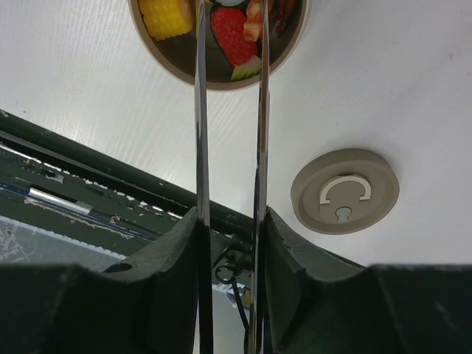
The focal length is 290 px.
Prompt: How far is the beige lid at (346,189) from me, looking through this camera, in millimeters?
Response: 313 millimeters.

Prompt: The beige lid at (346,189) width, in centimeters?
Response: 11.2 centimeters.

